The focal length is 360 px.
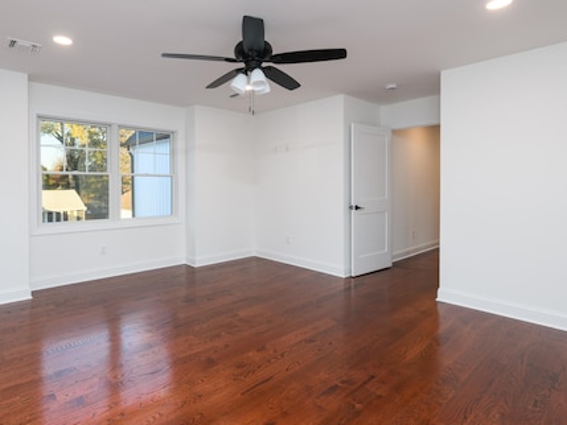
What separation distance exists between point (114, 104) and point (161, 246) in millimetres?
2184

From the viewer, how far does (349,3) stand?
2.45 m

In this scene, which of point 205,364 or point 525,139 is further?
point 525,139

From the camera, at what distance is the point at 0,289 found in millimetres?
3588

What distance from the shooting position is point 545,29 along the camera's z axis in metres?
3.07

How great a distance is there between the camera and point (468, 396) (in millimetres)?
2432

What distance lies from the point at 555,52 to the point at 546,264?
6.31ft

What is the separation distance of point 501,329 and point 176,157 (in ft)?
15.0

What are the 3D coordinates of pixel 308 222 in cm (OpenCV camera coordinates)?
(34, 13, 551)

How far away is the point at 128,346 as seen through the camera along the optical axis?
283cm

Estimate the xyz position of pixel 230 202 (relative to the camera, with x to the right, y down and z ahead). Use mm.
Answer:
(-913, -178, 5916)

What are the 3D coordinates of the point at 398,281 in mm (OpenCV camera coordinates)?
(1480, 898, 5015)

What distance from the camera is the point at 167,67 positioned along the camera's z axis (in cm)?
356

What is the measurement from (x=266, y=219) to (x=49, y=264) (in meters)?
3.29

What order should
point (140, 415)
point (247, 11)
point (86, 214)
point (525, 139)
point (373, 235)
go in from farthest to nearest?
point (373, 235)
point (86, 214)
point (525, 139)
point (247, 11)
point (140, 415)

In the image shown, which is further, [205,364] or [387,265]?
[387,265]

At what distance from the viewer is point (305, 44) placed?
10.1 ft

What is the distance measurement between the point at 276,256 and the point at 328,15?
4070 mm

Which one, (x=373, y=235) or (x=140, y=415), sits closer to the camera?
(x=140, y=415)

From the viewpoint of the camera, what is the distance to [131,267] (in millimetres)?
4975

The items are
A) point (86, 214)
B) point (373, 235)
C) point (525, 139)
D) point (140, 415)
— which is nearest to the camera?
point (140, 415)

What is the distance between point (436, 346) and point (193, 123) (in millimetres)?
4200

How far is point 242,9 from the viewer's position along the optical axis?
2423mm
